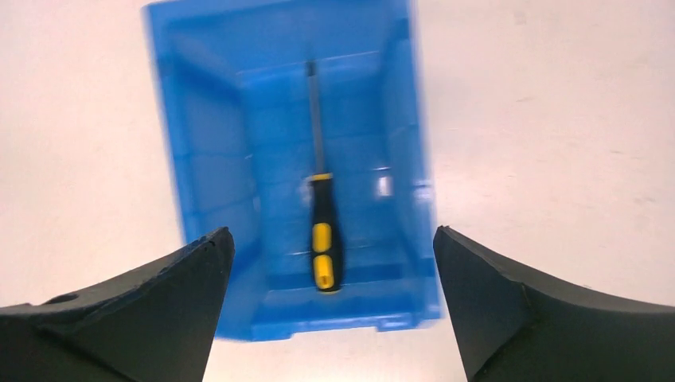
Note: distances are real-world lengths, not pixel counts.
<question>distance from point (422, 83) to point (69, 175)?</question>
<answer>around 34.4 centimetres</answer>
<question>Give the pixel coordinates of the screwdriver.</question>
<answer>(324, 239)</answer>
<question>Could you check if the bin seen at (207, 174) is closer to the camera than 40 centimetres? (yes/no)</question>
<answer>yes</answer>
<question>Point (124, 282) and point (474, 336): distance?</question>
<answer>around 10.3 centimetres</answer>
